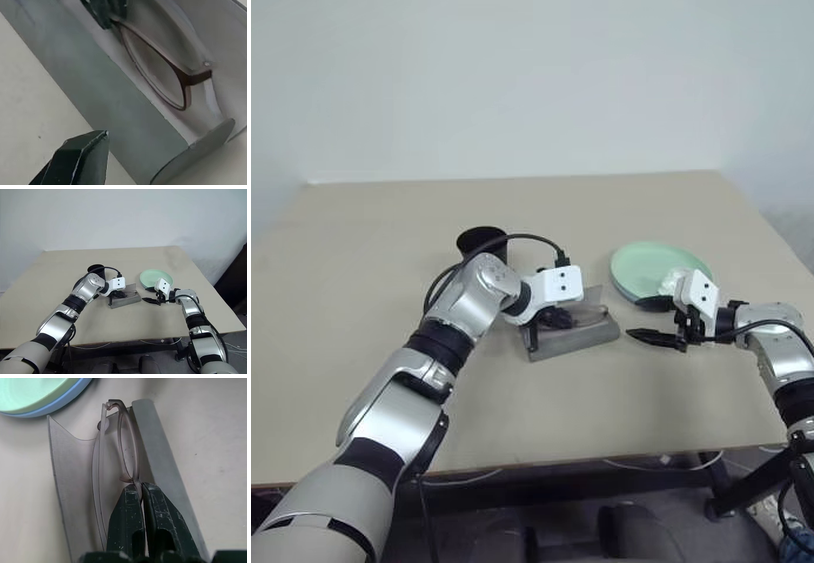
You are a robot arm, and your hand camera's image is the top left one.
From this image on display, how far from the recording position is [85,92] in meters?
0.169

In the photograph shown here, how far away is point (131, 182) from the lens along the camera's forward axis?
164 millimetres

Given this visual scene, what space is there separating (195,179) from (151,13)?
0.091 metres

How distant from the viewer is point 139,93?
16.1cm

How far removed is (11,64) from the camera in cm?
19.5

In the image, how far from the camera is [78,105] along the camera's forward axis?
0.584 ft

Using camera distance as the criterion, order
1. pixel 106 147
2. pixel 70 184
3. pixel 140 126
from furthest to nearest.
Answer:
pixel 140 126
pixel 106 147
pixel 70 184

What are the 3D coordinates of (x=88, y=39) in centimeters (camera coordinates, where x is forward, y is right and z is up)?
(17.6, -1.7, 2.6)

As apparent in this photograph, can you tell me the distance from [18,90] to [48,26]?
0.119ft

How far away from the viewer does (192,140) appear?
0.173 meters

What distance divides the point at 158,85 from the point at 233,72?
41mm

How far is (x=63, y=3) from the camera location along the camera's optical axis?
19.3 cm

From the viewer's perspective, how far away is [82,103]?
0.174 meters

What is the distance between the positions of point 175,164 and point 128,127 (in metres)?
0.026

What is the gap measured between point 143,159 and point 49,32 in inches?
3.11

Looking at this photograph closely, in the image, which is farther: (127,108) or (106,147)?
(127,108)

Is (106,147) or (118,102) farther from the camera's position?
(118,102)

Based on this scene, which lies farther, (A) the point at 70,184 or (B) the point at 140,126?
(B) the point at 140,126

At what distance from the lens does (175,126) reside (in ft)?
0.575

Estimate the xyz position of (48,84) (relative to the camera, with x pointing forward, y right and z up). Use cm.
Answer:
(19.1, -3.9, 0.4)

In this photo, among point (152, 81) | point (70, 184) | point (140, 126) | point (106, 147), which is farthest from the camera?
point (152, 81)

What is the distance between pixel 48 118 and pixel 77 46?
39 mm

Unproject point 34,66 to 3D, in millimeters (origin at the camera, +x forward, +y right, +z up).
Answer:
(196, -48, 14)
